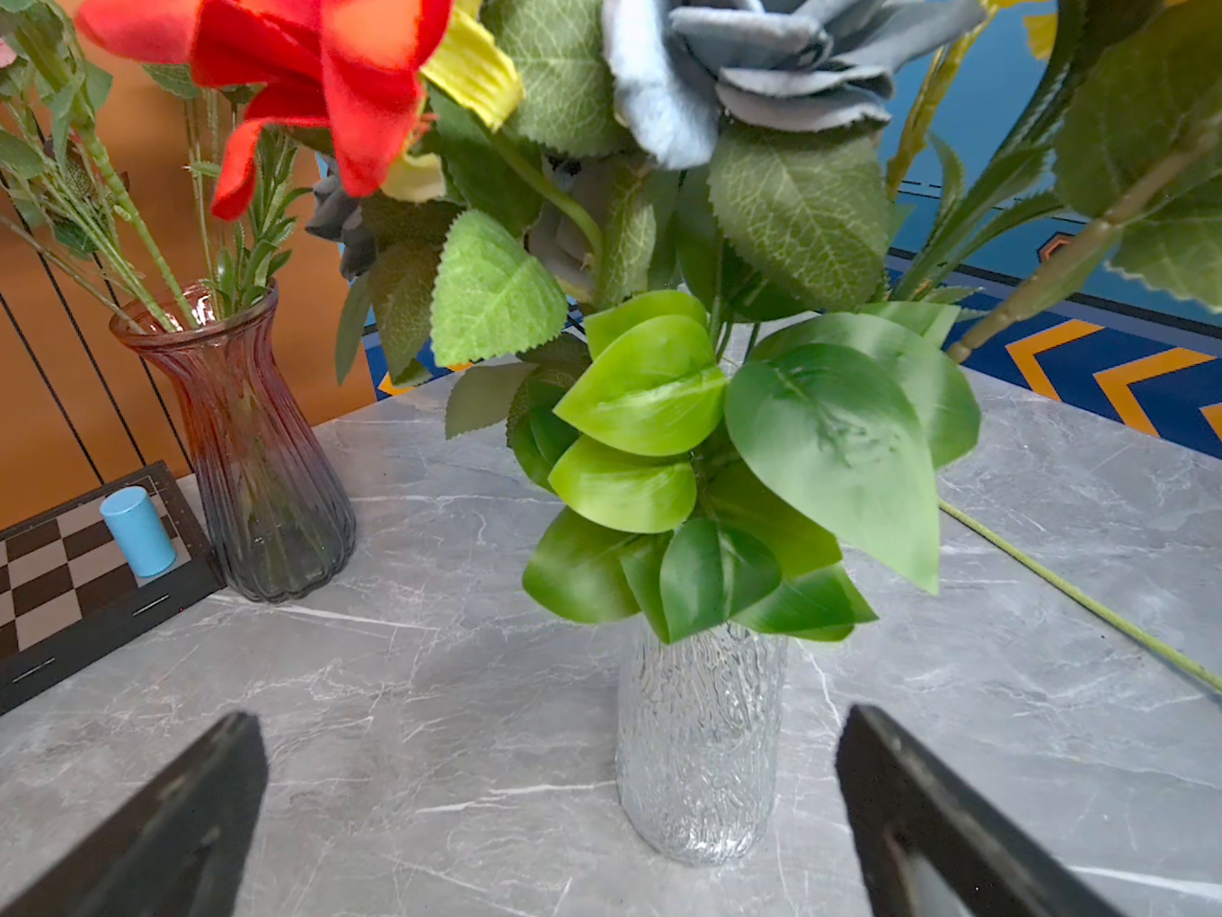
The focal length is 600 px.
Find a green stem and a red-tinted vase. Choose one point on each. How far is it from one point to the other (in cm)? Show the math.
Green stem: at (1127, 627), depth ~ 38.7 cm
Red-tinted vase: at (282, 523), depth ~ 44.2 cm
Gap in the image plane ~ 57.0 cm
Depth gap = 44.2 - 38.7 = 5.5 cm
Total distance = sqrt(gap in the image plane**2 + depth gap**2) = sqrt(57.0**2 + 5.5**2) = 57.3 cm
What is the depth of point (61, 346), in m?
0.535
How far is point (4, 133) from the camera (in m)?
0.342
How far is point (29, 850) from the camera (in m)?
0.333
